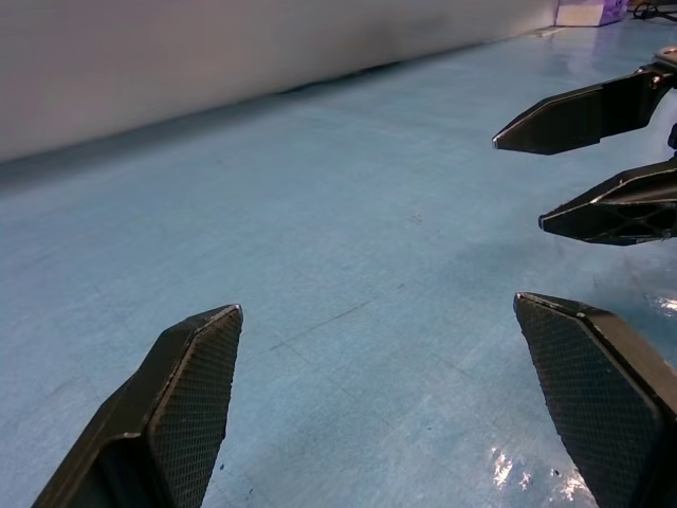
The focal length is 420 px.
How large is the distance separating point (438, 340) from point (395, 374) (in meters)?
0.031

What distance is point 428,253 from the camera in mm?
269

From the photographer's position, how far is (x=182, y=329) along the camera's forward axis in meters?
0.083

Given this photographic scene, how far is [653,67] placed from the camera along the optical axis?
18.9 centimetres

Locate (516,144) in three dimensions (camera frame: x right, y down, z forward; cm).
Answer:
(8.5, -5.4, 20.1)

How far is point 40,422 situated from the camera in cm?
18.4

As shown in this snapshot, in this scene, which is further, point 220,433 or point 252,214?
point 252,214

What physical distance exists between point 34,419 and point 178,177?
0.839 ft

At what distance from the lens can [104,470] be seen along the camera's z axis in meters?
0.059

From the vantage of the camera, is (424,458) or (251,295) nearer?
(424,458)

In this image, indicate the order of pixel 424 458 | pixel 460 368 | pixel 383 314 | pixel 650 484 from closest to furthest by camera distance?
pixel 650 484, pixel 424 458, pixel 460 368, pixel 383 314

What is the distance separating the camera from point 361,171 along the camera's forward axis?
37.4 cm

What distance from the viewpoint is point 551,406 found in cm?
9.1

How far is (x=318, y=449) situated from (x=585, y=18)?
3.463ft

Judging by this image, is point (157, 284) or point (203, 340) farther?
point (157, 284)

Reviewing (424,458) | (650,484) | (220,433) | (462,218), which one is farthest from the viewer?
(462,218)

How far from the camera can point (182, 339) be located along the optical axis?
0.079m

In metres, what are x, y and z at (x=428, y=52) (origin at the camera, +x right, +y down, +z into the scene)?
(0.177, -0.405, 0.823)

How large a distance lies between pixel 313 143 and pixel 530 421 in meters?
0.341

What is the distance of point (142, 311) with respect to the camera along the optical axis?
239mm

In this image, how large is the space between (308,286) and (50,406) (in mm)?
138

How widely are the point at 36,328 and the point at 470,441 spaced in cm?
23.2

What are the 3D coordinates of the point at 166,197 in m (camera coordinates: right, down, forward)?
(-0.148, -0.051, 0.358)
